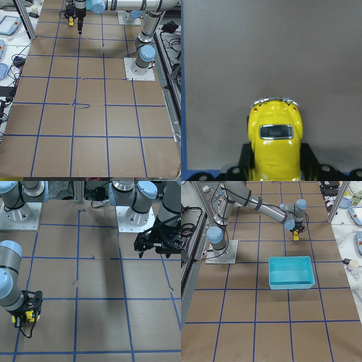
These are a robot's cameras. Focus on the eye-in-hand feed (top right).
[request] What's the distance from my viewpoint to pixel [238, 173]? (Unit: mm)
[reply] Roughly 108 millimeters.
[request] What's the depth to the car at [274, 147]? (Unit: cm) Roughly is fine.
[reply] Roughly 13 centimeters.
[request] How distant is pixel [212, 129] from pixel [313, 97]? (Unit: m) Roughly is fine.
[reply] Roughly 0.11 meters.
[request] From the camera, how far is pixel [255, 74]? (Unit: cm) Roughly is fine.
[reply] Roughly 18 centimeters.
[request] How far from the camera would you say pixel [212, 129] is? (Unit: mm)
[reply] Roughly 181 millimeters.
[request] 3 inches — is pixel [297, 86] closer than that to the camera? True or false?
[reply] False.
